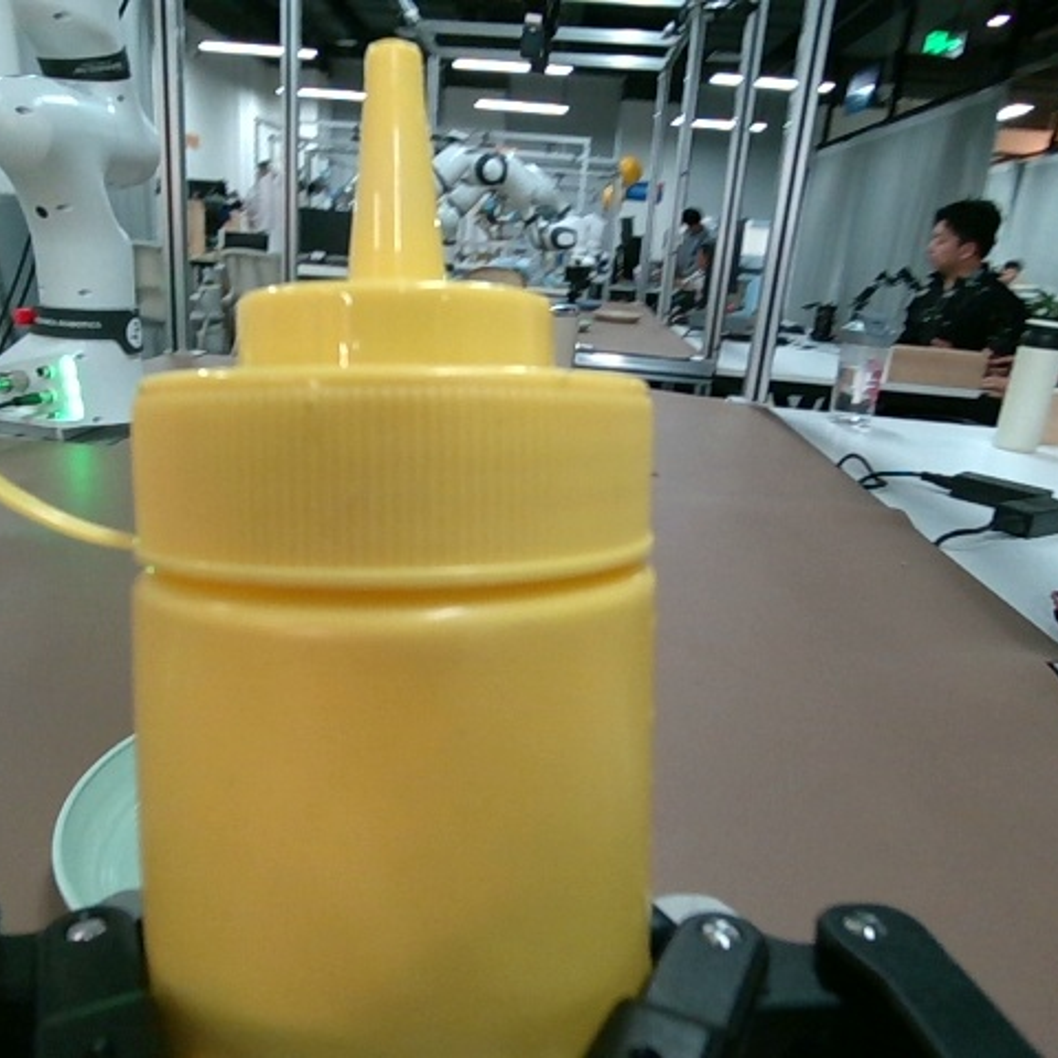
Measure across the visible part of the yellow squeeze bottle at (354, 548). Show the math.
Real size: about 5.5 cm
Edges: (135, 548), (651, 548)
Apparent size = 651 - 135 = 516 px
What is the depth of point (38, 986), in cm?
9.8
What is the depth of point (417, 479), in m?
0.08
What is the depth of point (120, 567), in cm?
66.1
